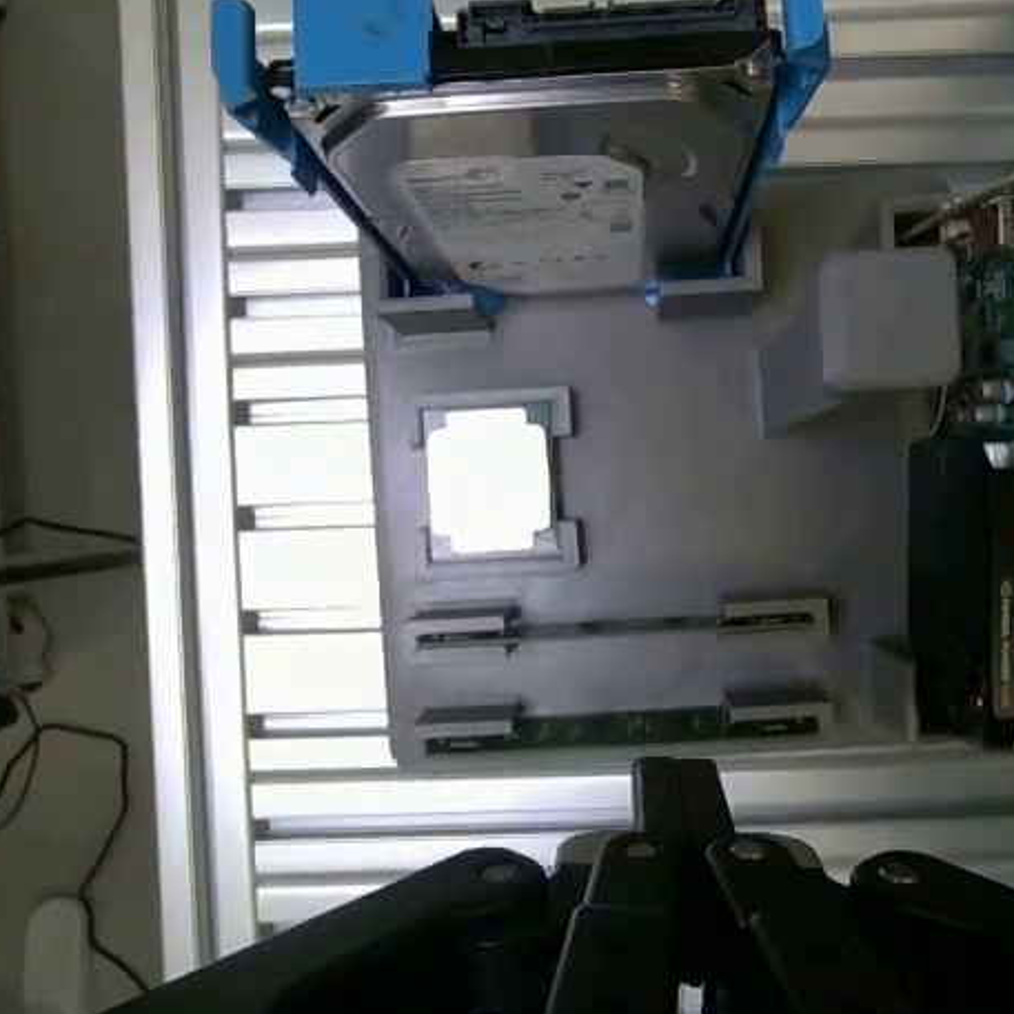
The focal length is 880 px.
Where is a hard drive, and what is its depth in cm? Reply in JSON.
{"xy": [524, 149], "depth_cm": 19.3}
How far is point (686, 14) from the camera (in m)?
0.168
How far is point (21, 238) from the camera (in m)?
1.151
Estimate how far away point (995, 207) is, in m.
0.242
